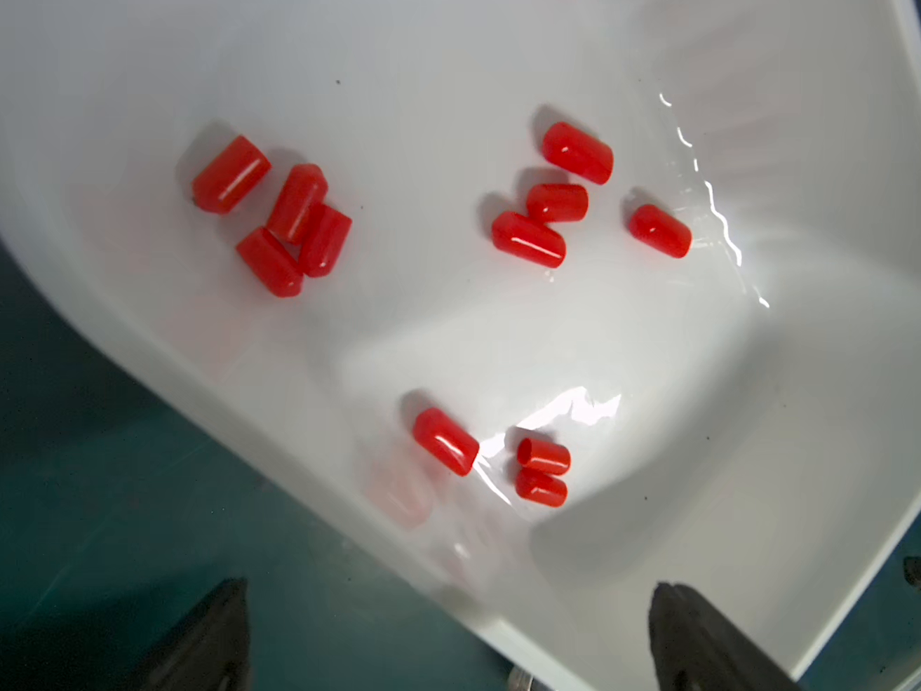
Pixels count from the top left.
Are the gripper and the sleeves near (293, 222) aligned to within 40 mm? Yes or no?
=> no
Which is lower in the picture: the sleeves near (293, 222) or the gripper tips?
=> In the picture, the gripper tips appear lower than the sleeves near (293, 222).
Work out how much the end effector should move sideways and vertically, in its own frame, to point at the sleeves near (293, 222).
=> Move 1.7 in left and 2.3 in up.
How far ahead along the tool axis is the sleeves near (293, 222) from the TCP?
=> Something like 2.5 in.
